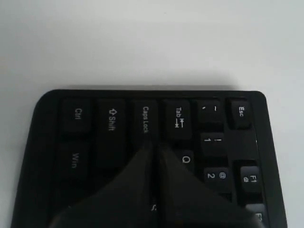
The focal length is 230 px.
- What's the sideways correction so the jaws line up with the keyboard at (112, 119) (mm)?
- Left by 23 millimetres
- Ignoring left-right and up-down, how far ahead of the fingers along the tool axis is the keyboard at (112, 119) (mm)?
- 19 millimetres
